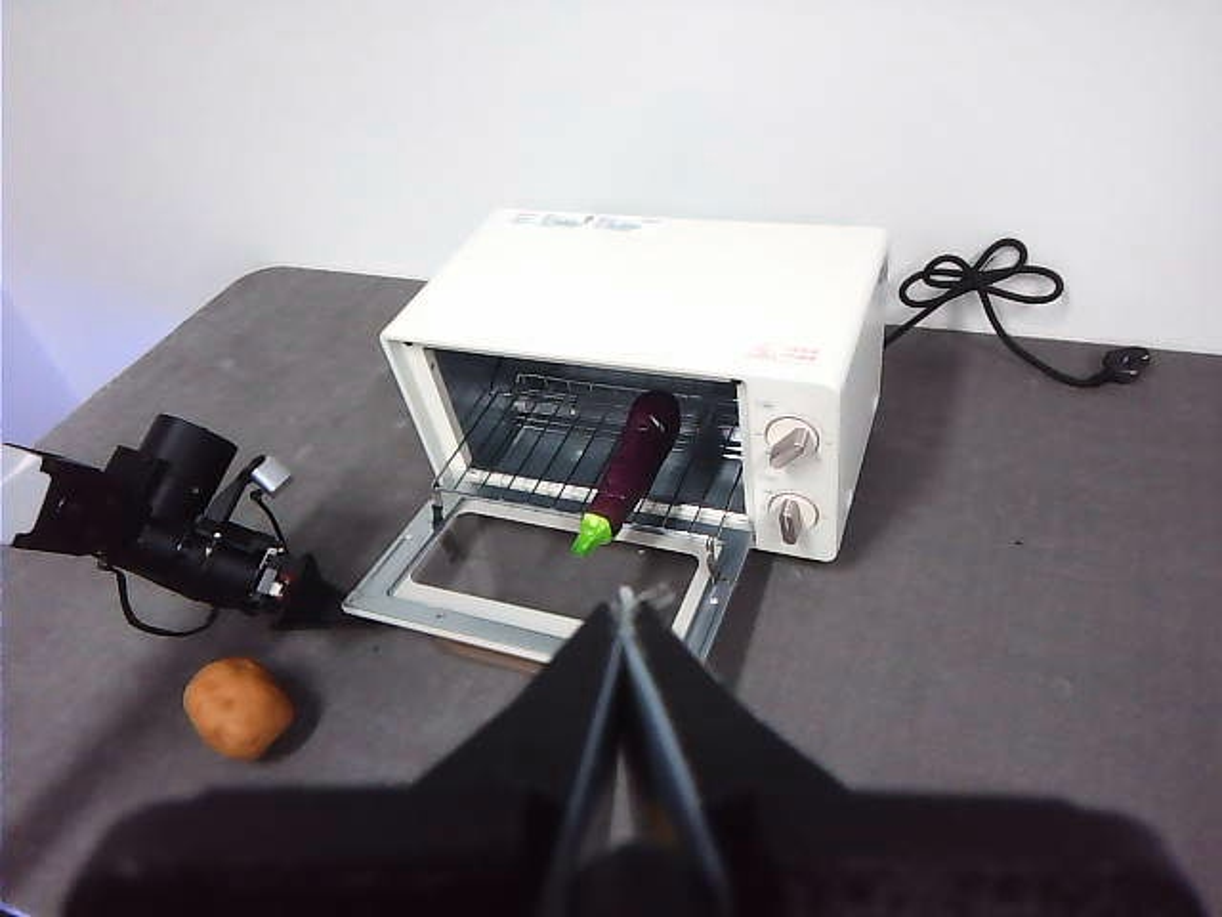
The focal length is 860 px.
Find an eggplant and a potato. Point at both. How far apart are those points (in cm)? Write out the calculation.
Eggplant: at (631, 469), depth ≈ 65.7 cm
Potato: at (239, 709), depth ≈ 61.5 cm
Offset in the image plane ≈ 32.7 cm
Depth offset = 65.7 - 61.5 = 4.2 cm
Straight-line distance = √(offset in the image plane² + depth offset²) = √(32.7² + 4.2²) = 33.0 cm
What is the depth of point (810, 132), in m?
0.828
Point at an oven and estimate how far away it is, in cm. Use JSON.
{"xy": [669, 287], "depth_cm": 66.5}
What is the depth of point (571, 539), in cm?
76.1
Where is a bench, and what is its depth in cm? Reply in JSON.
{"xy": [1070, 575], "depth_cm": 66.9}
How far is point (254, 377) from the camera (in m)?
1.016
